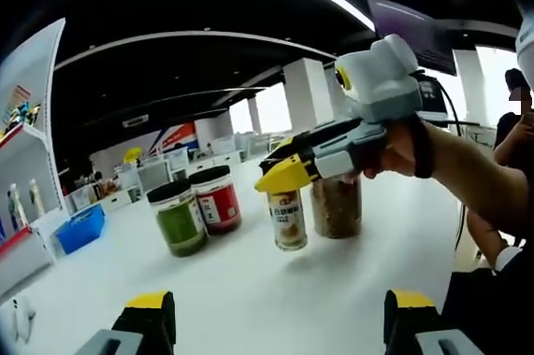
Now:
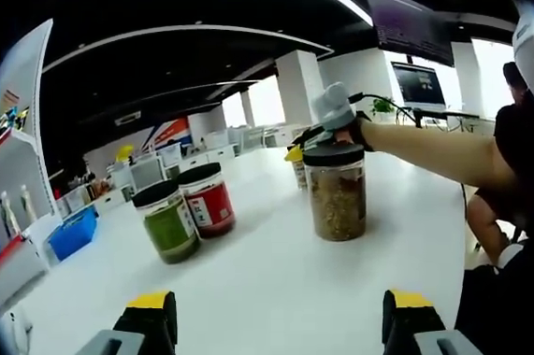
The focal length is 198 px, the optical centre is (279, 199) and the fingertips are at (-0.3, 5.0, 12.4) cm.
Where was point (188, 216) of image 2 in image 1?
[198, 213]
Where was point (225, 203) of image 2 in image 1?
[233, 202]
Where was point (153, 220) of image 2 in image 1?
[166, 214]
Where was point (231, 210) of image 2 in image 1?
[238, 209]
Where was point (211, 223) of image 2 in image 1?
[220, 221]
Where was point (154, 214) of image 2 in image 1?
[167, 209]
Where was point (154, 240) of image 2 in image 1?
[165, 234]
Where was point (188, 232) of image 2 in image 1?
[197, 227]
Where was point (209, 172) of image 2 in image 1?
[219, 174]
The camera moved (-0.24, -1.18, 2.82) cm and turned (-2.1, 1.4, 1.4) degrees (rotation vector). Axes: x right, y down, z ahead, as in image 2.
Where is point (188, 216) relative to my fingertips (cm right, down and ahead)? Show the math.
Match in image 1: (198, 213)
Lens distortion: small
Corrected for the turn = (198, 213) rotated by (2.1, -1.4, -1.4) degrees = (193, 208)
Disparity in y = 208 - 216 = -8 px, too small to triangulate
Estimated depth ≈ 30.1 cm
Right of the camera ≈ -14.9 cm
Down from the camera ≈ 2.7 cm
From the fingertips = (right, down, depth) - fingertips = (-14.9, 2.7, 30.1) - (-0.3, 5.0, 12.4) = (-14.6, -2.3, 17.7) cm
If I closed now, would that point be between the fingertips? no
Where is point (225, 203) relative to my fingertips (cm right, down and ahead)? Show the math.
Match in image 1: (233, 202)
Lens distortion: small
Corrected for the turn = (233, 202) rotated by (2.1, -1.4, -1.4) degrees = (228, 196)
Disparity in y = 196 - 203 = -7 px, too small to triangulate
Estimated depth ≈ 34.7 cm
Right of the camera ≈ -9.6 cm
Down from the camera ≈ 0.6 cm
From the fingertips = (right, down, depth) - fingertips = (-9.6, 0.6, 34.7) - (-0.3, 5.0, 12.4) = (-9.3, -4.4, 22.3) cm
If I closed now, would that point be between the fingertips? no
